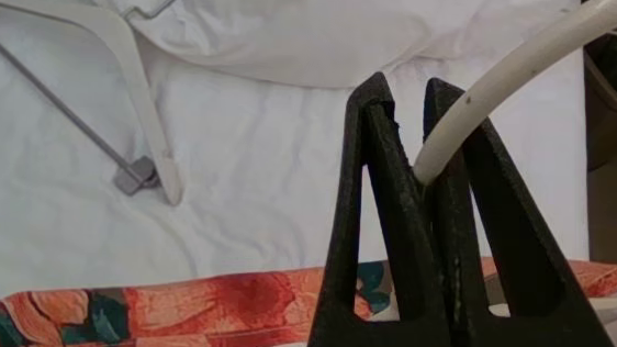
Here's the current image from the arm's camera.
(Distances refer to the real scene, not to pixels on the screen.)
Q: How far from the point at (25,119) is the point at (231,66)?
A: 10.4 inches
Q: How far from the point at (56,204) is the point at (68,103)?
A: 5.7 inches
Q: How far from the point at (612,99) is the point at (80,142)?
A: 42.9 inches
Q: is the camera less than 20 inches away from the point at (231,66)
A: no
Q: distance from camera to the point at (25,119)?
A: 36.1 inches
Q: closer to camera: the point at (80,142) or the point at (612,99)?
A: the point at (80,142)
